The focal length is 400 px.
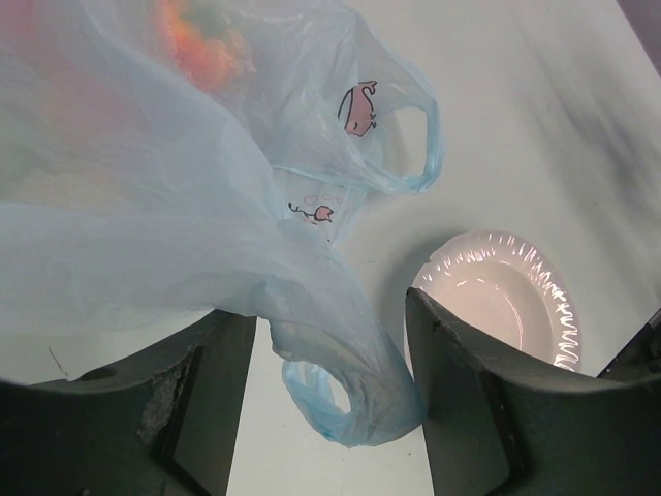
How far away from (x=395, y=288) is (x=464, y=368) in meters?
0.309

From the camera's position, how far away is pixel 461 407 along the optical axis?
0.087 m

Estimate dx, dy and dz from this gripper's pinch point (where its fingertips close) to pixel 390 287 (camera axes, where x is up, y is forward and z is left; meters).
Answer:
(-0.024, 0.240, -0.055)

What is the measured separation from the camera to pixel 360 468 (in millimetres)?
346

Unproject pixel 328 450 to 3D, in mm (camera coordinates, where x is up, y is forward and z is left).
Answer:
(-176, 339, 7)

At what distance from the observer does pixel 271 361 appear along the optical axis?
1.111 ft

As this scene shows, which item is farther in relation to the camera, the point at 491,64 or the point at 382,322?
the point at 491,64

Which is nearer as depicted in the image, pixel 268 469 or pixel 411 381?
pixel 411 381

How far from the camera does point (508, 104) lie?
49.6cm

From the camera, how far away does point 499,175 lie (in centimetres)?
46.7

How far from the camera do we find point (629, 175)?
1.803 feet

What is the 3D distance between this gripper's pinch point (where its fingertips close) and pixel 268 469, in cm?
24.4

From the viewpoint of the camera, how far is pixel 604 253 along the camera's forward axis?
0.502m

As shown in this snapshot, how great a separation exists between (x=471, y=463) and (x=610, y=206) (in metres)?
0.563

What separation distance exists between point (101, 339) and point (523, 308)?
0.395 metres

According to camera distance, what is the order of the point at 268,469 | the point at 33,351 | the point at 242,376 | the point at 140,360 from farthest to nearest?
the point at 268,469 > the point at 33,351 > the point at 242,376 > the point at 140,360

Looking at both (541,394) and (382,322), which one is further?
(382,322)

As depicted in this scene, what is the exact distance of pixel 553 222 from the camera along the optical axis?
48.1cm

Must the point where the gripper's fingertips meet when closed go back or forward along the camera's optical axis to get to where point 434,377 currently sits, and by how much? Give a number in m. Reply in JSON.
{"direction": "back", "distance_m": 0.040}

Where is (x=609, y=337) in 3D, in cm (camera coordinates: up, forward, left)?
(-11.2, 47.8, -33.0)

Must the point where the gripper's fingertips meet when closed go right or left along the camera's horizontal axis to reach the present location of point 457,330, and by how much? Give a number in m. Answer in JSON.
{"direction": "right", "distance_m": 0.033}

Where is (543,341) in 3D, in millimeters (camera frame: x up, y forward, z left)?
(-100, 412, -215)

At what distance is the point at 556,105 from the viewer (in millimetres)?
526

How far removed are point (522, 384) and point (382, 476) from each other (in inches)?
13.47

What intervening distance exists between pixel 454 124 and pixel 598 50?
310 mm

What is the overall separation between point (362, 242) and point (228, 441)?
28.9 cm

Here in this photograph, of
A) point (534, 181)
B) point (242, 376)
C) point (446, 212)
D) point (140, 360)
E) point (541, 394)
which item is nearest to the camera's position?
point (541, 394)
